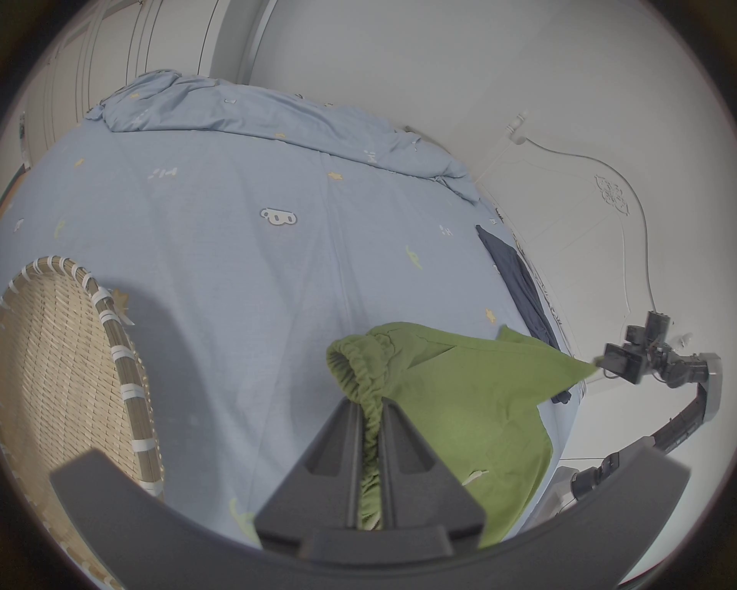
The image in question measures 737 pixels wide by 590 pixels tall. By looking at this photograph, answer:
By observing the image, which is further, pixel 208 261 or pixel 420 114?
pixel 420 114

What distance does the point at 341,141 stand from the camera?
443 millimetres

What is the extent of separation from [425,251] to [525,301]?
44.5 centimetres

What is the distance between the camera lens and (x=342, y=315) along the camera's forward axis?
0.23 metres

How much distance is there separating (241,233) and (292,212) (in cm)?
8.7

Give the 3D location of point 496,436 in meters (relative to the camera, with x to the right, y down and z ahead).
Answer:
(0.186, 0.206, 0.219)

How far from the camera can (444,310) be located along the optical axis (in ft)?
1.07

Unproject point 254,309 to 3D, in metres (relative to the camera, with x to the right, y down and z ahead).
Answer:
(-0.117, 0.015, 0.187)

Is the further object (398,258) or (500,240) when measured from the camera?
(500,240)

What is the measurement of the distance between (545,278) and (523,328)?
0.55 metres

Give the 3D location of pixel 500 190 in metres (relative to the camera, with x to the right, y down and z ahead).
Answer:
(0.774, -0.611, 0.956)

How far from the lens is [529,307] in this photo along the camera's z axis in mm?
551

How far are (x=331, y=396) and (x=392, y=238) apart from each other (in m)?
0.28

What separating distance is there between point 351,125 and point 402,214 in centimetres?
33.4

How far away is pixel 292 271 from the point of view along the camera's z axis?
0.751 ft

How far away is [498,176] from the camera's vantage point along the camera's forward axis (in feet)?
3.13

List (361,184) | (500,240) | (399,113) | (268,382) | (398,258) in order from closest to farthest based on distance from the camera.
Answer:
(268,382), (398,258), (361,184), (500,240), (399,113)

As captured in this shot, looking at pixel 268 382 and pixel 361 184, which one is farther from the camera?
pixel 361 184

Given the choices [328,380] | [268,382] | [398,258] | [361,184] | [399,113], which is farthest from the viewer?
[399,113]

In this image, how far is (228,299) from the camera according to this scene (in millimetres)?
177

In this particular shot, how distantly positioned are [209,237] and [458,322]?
1.291 ft

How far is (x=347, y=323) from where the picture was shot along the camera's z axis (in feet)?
0.76

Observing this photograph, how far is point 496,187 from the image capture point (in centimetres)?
98.1
